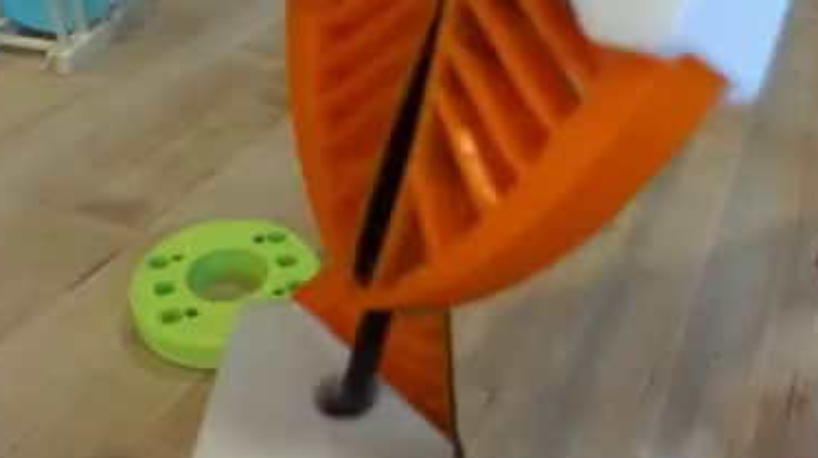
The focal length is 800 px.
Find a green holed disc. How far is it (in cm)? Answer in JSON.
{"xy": [220, 264], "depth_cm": 40.7}
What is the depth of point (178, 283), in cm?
38.1
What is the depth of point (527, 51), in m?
0.134
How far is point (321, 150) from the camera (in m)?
0.159
